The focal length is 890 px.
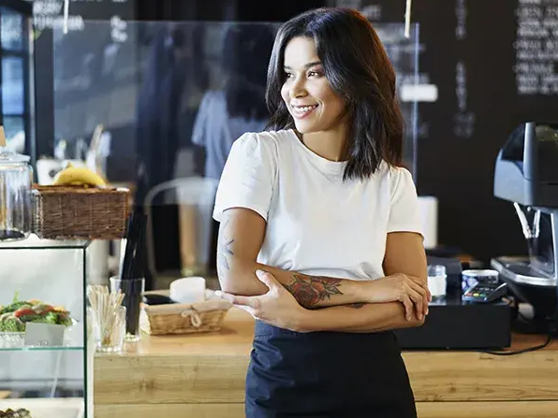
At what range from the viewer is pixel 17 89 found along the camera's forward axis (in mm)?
4182

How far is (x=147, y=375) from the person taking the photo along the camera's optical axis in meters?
2.12

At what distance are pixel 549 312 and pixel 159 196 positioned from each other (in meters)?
2.41

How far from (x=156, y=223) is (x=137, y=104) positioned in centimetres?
68

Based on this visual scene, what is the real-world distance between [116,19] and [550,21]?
251cm

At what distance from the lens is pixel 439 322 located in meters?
2.20

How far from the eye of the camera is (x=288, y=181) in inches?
64.2

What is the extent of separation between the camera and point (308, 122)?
5.36 feet

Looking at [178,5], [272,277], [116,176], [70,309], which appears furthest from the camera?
[178,5]

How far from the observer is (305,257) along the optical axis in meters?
1.61

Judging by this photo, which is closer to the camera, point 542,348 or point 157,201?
point 542,348

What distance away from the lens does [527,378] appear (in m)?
2.21

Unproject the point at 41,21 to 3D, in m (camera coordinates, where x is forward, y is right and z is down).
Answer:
(5.05, -1.35, -1.07)

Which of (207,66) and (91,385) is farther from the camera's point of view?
(207,66)

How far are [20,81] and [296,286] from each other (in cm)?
300

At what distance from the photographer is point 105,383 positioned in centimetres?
213

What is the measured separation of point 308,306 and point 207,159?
286cm

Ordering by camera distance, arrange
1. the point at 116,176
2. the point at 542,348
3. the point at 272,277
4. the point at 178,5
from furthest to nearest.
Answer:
the point at 178,5 → the point at 116,176 → the point at 542,348 → the point at 272,277

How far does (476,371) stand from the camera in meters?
2.20

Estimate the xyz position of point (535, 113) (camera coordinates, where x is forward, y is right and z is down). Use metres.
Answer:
(5.25, 1.50, -0.56)

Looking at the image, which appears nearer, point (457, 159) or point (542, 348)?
point (542, 348)

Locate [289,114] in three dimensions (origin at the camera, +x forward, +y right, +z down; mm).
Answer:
(1752, 21, -186)

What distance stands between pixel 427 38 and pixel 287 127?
3649 mm
